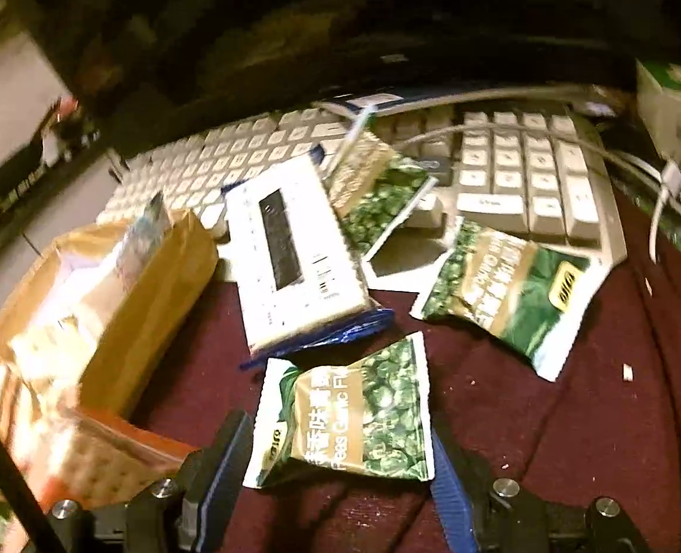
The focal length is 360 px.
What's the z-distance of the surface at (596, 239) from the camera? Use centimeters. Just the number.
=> 13.9
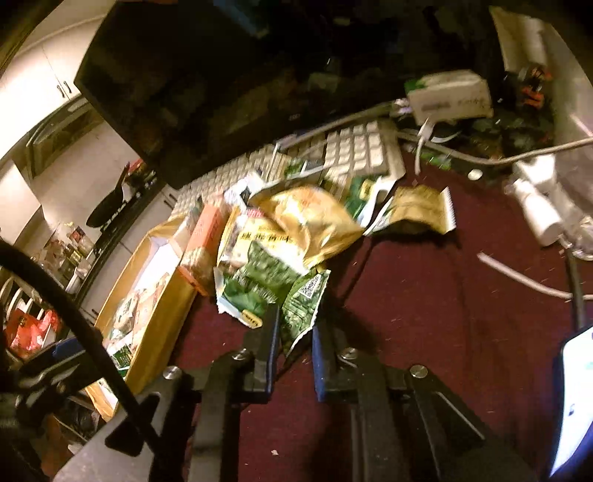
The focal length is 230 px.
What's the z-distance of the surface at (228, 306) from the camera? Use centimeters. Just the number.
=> 16.9
